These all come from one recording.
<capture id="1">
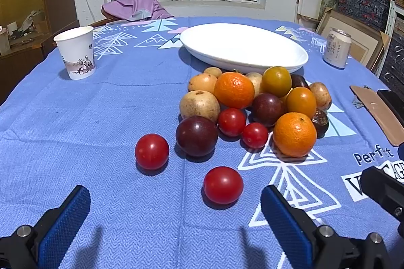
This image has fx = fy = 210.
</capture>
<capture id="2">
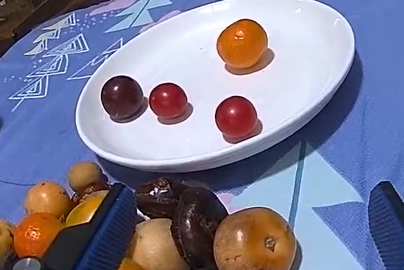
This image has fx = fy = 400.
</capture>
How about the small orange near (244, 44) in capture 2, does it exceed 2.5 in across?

No.

